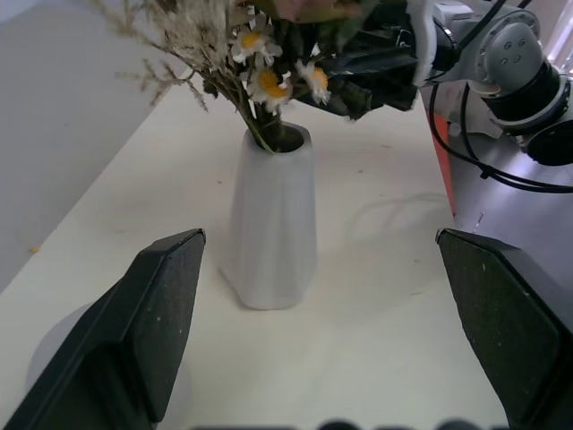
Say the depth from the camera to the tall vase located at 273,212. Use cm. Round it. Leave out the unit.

22

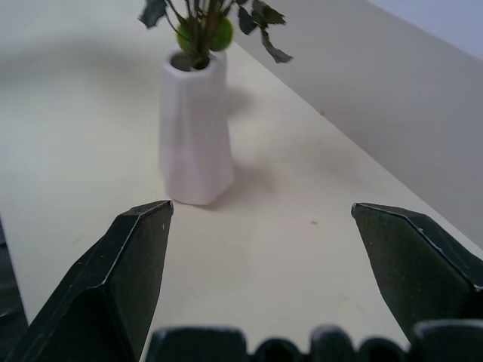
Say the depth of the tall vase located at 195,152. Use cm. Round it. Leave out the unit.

26

